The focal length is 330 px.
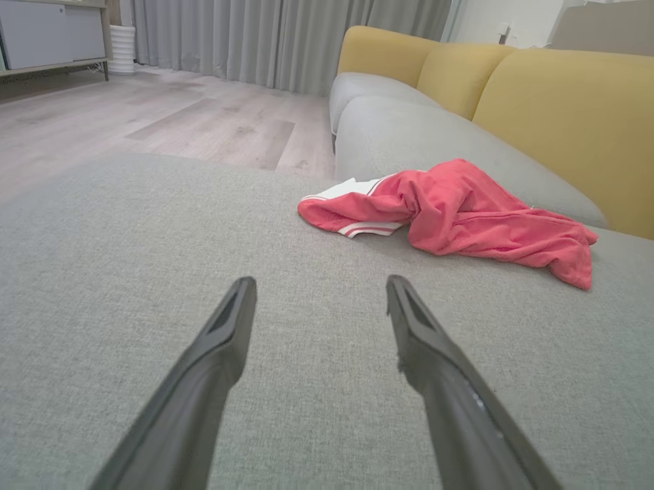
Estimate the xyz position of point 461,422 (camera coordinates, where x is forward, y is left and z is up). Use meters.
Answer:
(0.061, -0.025, -0.033)

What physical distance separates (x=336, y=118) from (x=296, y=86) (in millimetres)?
2038

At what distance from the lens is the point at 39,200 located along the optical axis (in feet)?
1.066

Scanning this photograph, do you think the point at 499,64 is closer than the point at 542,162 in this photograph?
No

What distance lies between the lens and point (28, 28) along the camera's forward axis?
169.4 centimetres

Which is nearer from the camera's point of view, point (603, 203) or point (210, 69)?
point (603, 203)

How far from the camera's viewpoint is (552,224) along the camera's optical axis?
0.371 meters

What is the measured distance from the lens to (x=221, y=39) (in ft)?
10.922

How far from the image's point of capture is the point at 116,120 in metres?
1.741

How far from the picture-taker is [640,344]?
273 mm

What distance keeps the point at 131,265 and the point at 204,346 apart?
216mm

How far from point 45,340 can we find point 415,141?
2.750 feet

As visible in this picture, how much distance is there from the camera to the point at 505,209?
39.7 cm

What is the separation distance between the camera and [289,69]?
136.66 inches

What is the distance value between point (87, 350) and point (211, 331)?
164 millimetres

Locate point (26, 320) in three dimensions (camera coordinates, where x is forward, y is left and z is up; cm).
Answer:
(20.0, 19.1, -4.8)

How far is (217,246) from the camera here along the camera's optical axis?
288mm

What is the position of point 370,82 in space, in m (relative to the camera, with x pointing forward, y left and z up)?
(2.046, -0.261, 0.980)

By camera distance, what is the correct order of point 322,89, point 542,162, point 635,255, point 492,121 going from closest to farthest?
point 635,255 → point 542,162 → point 492,121 → point 322,89

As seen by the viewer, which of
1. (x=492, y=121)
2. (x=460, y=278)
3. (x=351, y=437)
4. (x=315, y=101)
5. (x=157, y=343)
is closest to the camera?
(x=351, y=437)

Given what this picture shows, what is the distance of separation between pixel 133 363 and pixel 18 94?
8.315 feet

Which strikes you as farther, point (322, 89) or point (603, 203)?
point (322, 89)

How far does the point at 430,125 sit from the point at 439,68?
1.419m
